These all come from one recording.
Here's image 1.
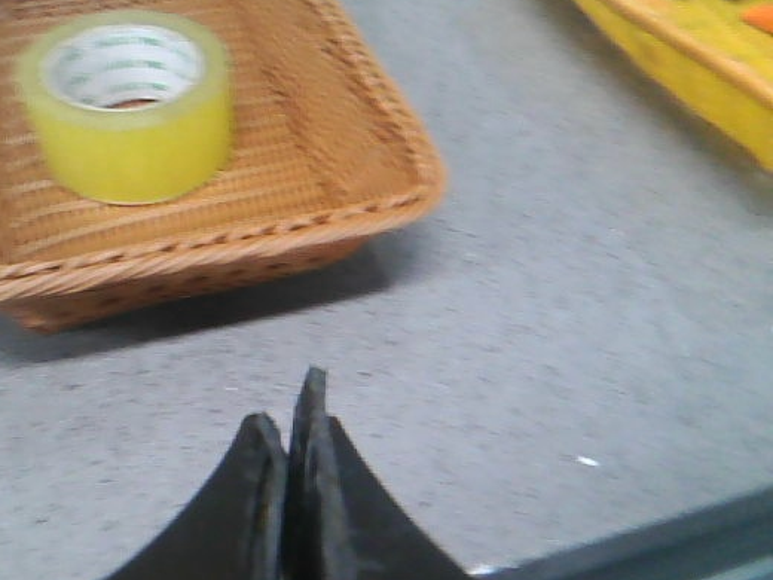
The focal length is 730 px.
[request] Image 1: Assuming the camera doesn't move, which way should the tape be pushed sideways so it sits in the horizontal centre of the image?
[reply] Right.
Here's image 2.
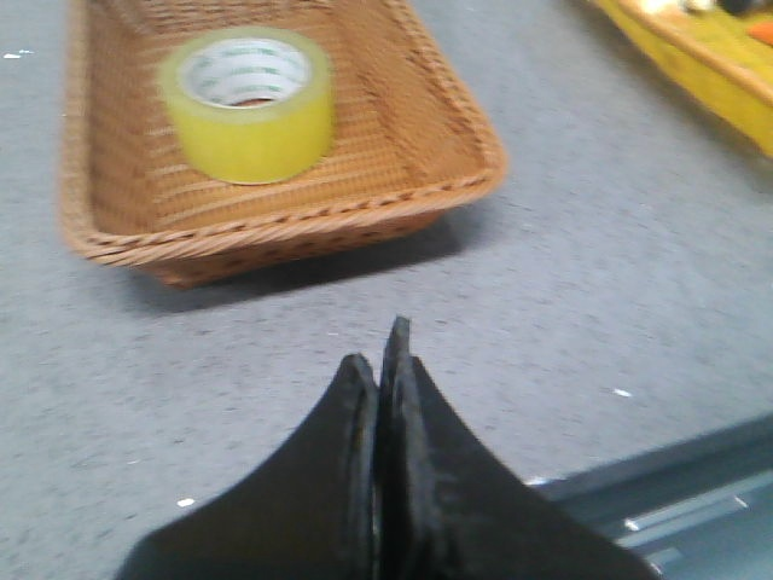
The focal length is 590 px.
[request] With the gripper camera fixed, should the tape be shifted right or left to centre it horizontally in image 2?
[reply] Right.
